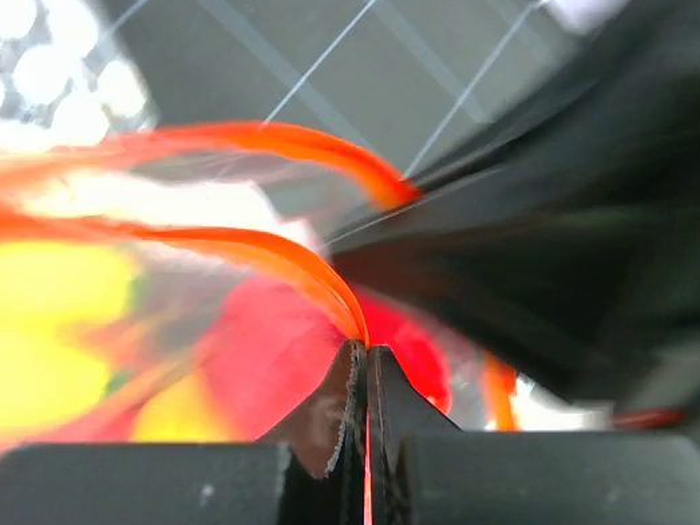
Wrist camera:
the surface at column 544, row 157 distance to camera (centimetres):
9.9
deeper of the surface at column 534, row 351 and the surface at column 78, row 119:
surface at column 78, row 119
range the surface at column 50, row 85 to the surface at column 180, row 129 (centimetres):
7.6
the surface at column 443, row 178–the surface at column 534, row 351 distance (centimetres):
4.5
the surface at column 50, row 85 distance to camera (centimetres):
31.9
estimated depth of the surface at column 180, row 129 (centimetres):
36.3
